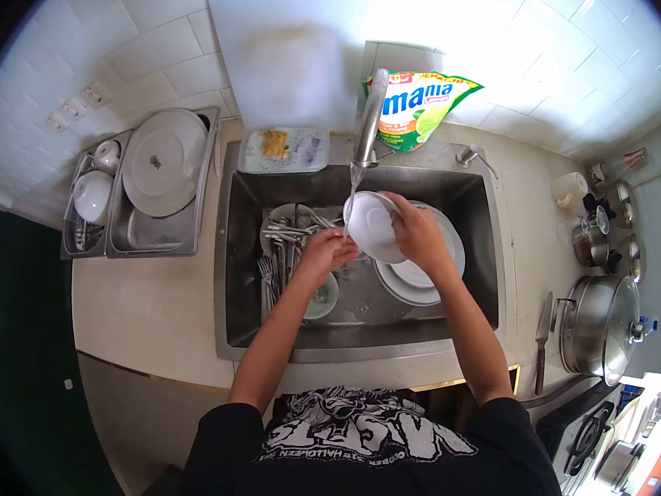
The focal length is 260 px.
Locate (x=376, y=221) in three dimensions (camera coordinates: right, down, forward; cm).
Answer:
(7.9, -4.5, 43.0)

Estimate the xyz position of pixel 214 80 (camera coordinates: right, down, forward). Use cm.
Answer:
(-22.9, -32.5, 37.6)

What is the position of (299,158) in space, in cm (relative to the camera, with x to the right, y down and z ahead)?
(-6.1, -17.2, 46.7)

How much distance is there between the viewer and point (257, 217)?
2.233 ft

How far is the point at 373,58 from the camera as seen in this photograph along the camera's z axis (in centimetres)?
35.6

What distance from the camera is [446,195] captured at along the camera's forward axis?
25.95 inches

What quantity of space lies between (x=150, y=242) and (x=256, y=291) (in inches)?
12.09

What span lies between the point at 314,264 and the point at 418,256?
7.03 inches

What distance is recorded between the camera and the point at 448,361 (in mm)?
410

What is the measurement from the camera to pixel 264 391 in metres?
0.332

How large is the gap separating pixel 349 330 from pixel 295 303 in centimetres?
28.7

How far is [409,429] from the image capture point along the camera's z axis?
0.728 feet

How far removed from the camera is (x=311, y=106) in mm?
431

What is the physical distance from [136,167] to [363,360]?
624mm

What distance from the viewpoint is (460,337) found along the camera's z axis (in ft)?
1.021

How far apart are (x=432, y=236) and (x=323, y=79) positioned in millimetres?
324

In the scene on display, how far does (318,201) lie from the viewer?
673 mm

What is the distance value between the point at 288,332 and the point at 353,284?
303 mm
